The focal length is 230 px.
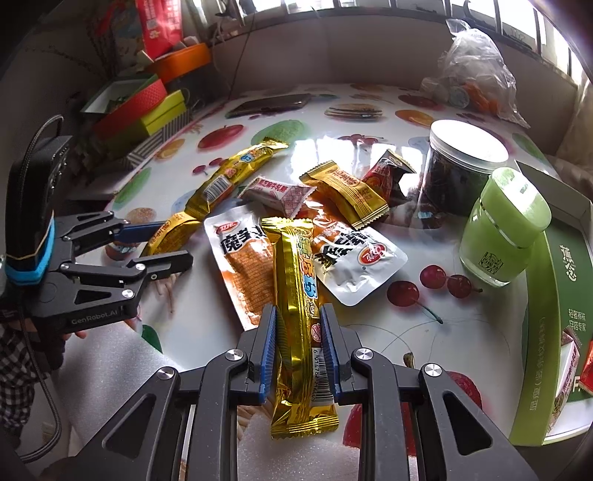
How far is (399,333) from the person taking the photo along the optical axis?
4.56 inches

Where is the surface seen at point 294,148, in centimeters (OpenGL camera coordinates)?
(-0.2, 12.6, -25.7)

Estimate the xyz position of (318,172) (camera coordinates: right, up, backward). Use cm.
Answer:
(2.1, 7.2, -20.0)

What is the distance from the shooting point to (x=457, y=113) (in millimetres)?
279

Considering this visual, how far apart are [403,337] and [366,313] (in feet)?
0.089

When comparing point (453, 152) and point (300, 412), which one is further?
point (453, 152)

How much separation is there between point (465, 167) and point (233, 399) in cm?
18.5

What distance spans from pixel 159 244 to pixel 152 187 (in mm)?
173

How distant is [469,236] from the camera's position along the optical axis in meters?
0.115

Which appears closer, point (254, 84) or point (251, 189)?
point (251, 189)

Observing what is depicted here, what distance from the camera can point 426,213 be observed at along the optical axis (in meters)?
0.162

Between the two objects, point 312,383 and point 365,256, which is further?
point 365,256

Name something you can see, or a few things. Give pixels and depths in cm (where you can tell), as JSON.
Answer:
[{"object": "green box tray", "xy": [556, 333]}, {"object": "white lid", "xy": [469, 143], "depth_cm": 11.7}, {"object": "phone", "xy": [271, 104], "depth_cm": 37.5}, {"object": "long gold foil snack bar", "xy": [297, 296], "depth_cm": 11.0}, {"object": "green jar", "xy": [508, 226]}, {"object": "plastic bag", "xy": [474, 70]}]

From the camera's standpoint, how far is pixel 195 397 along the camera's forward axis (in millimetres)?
63

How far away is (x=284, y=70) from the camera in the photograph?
1.553ft

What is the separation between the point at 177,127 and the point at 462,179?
595mm

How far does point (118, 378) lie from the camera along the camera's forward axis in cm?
11.9

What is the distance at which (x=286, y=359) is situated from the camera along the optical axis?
10.0cm
